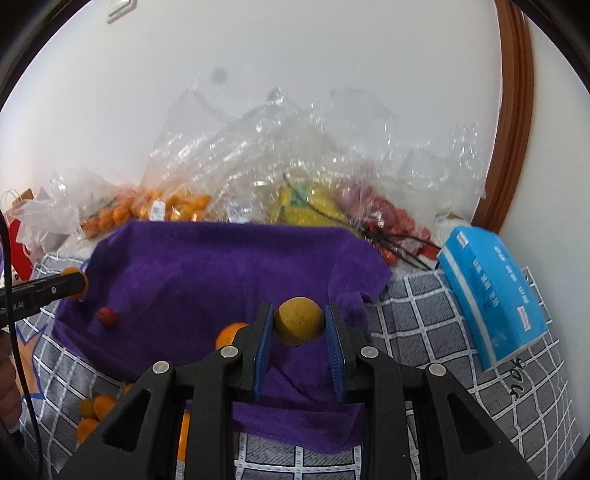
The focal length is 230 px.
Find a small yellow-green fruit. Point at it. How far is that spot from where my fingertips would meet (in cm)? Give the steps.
Where the fingertips would meet: pixel (301, 314), depth ≈ 12.9 cm
Small yellow-green fruit: pixel (299, 317), depth ≈ 11.6 cm
Forward = object depth - fingertip depth = 11.6 - 12.9 = -1.3 cm
Right of the fingertips ≈ -0.1 cm
Down from the fingertips ≈ -0.2 cm
Total distance = sqrt(forward^2 + right^2 + down^2) = sqrt((-1.3)^2 + (-0.1)^2 + (-0.2)^2) = 1.3 cm
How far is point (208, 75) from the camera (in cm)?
27.4
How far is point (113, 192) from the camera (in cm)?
31.6
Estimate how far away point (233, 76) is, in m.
0.278
